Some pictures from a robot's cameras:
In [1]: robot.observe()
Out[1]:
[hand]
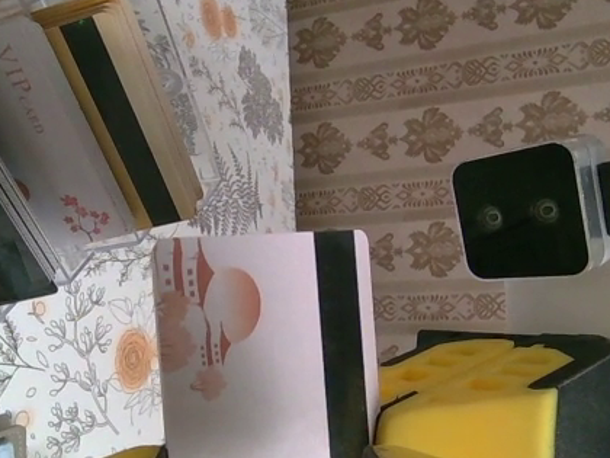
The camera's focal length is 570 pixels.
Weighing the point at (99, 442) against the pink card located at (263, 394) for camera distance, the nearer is the pink card located at (263, 394).
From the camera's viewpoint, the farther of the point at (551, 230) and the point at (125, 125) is the point at (125, 125).
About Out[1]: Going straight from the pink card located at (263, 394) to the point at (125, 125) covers 0.143 m.
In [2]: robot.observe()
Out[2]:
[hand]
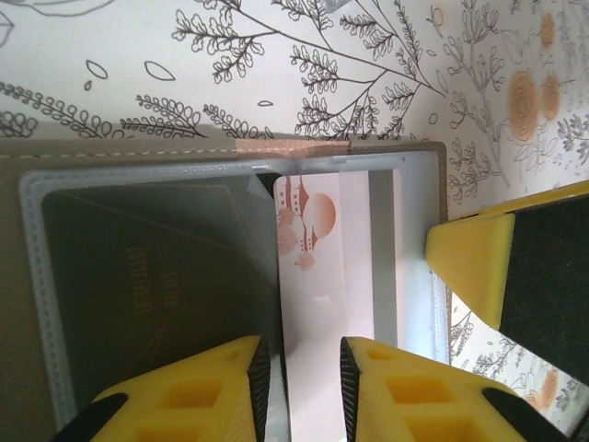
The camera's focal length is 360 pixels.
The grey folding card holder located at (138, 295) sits 0.082 m from the camera.
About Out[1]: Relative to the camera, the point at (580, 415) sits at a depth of 0.130 m.
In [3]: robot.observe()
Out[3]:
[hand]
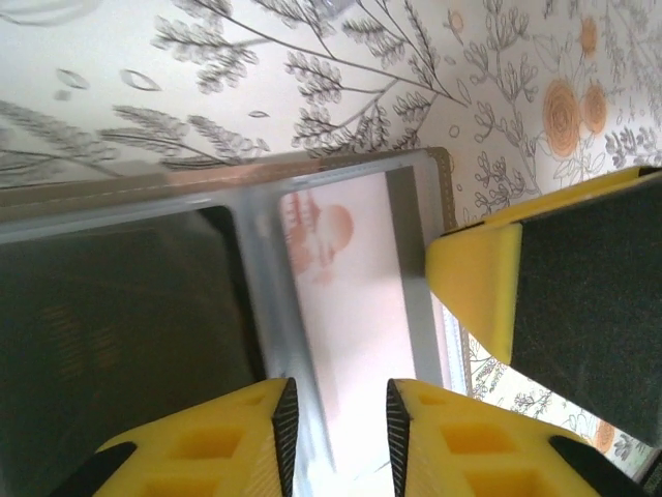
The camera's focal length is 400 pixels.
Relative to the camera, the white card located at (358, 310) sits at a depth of 0.118 m.
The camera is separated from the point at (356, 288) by 0.117 m.
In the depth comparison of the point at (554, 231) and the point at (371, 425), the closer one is the point at (554, 231).
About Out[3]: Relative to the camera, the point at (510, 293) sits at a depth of 0.096 m.
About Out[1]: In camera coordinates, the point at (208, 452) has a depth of 0.092 m.
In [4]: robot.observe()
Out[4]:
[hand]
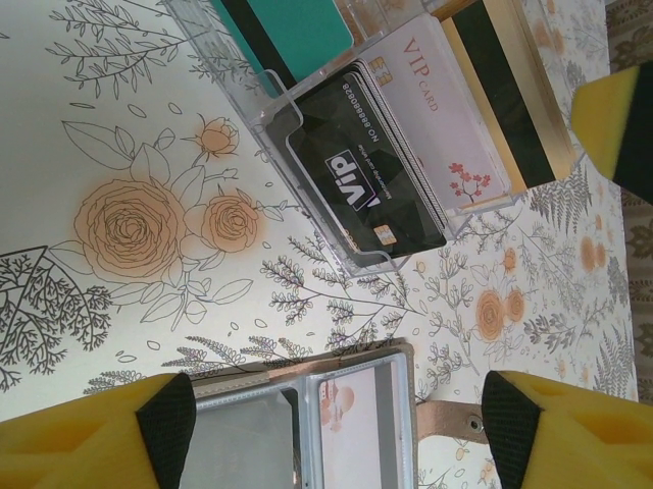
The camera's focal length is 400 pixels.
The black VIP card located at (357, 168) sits 0.184 m from the camera.
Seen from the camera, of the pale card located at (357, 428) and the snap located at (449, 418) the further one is the snap.
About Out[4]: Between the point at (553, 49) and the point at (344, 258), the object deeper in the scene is the point at (553, 49).
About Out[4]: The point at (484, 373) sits 0.298 m from the camera.
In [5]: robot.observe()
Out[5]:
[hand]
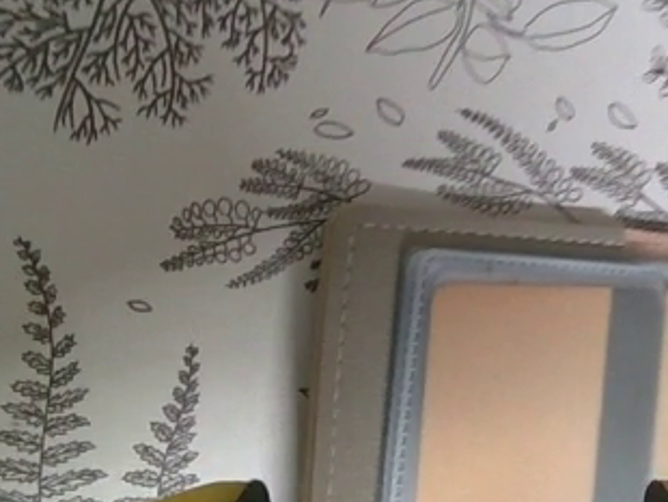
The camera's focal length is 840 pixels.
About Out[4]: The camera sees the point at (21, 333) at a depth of 0.131 m.
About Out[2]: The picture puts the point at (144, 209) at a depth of 0.083 m.
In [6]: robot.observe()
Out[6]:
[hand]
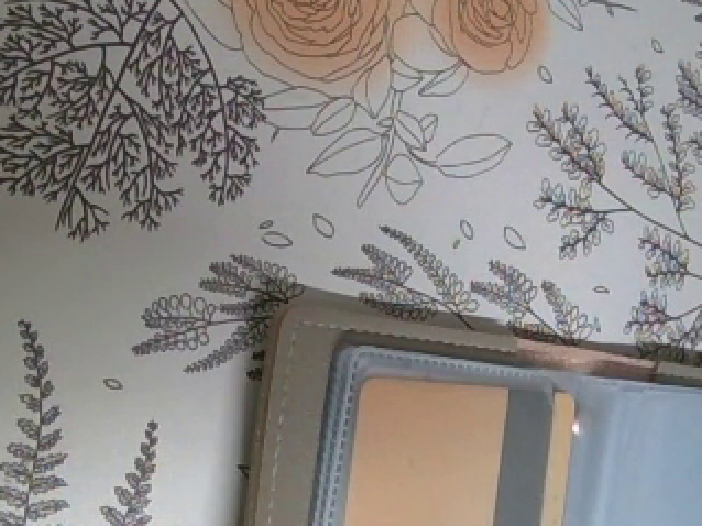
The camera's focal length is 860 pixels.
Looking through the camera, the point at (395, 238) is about 0.172 m away.
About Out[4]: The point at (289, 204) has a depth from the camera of 0.201 m.
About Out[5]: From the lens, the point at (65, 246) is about 0.123 m away.
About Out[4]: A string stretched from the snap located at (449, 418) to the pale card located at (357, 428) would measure 0.073 m.
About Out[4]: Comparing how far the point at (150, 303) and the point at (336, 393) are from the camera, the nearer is the point at (150, 303).
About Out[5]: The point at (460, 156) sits 0.142 m from the camera.
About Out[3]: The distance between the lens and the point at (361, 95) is 0.128 m.
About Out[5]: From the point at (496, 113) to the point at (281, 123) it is 0.039 m.
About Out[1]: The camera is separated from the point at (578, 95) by 0.672 m.
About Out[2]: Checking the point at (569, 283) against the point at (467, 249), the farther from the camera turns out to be the point at (467, 249).
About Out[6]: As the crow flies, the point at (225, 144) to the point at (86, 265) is 0.033 m.
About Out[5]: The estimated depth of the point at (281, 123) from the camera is 0.131 m.
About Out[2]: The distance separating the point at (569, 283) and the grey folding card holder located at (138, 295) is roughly 0.109 m.
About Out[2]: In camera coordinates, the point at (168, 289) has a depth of 0.087 m.
